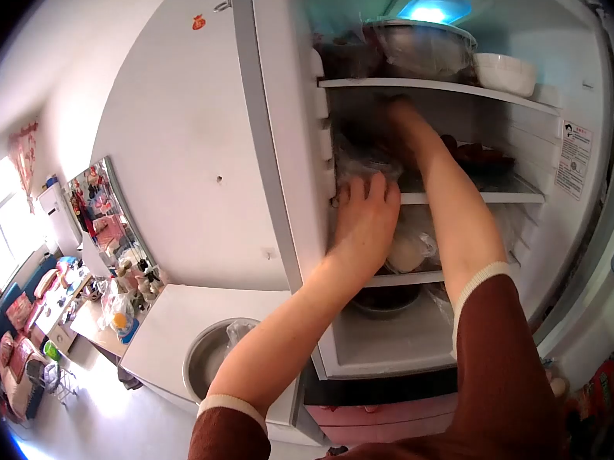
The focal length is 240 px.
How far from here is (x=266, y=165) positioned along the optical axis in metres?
0.228

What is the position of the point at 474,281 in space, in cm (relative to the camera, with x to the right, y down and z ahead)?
(17.8, 5.4, 20.6)

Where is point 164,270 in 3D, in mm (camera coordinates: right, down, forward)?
(-751, 202, 1078)

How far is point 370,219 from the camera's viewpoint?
0.278 m

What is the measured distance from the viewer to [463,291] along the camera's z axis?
0.700 feet

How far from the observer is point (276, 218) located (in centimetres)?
26.0

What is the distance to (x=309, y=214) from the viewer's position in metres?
0.253

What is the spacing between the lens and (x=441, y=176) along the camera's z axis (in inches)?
10.94

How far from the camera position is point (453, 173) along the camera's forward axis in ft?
0.870

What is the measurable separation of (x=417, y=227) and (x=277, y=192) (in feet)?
0.856

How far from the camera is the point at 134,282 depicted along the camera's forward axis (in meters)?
1.141

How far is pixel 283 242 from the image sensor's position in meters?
0.277

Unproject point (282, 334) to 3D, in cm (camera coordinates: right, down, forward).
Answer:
(-2.8, 11.2, 23.9)
